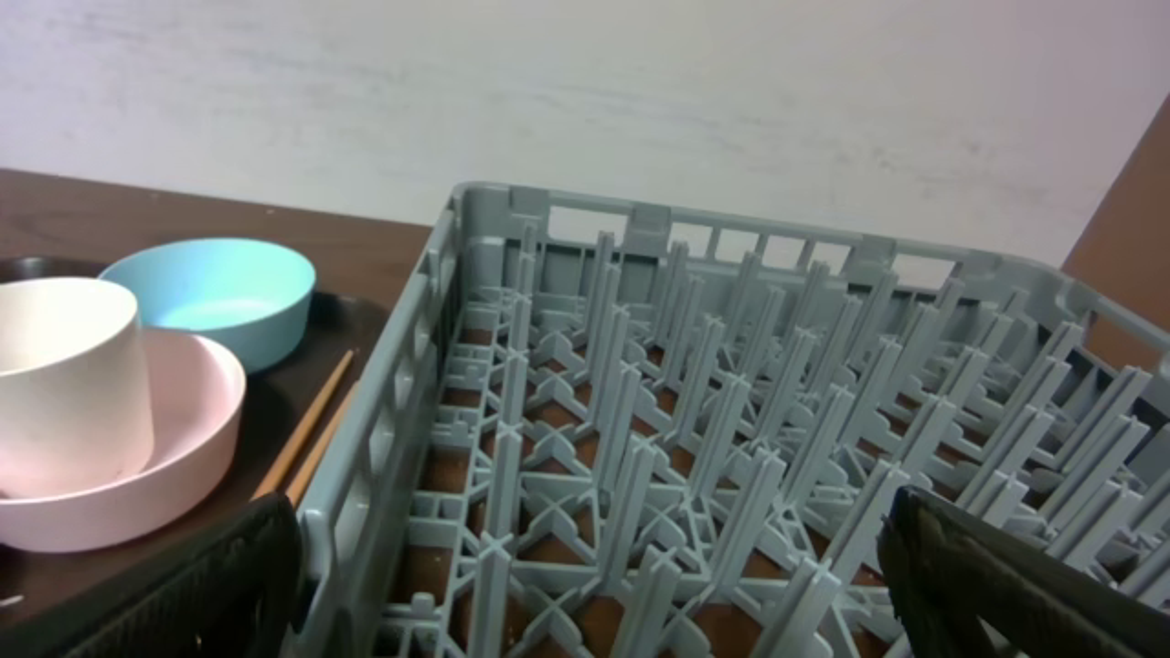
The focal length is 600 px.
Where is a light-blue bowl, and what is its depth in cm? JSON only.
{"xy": [209, 291], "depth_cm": 40.7}
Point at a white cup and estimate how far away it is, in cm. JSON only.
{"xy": [66, 382], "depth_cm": 22.6}
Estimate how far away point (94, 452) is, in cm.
24.7
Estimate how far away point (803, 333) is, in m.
0.37
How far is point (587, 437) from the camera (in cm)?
35.7
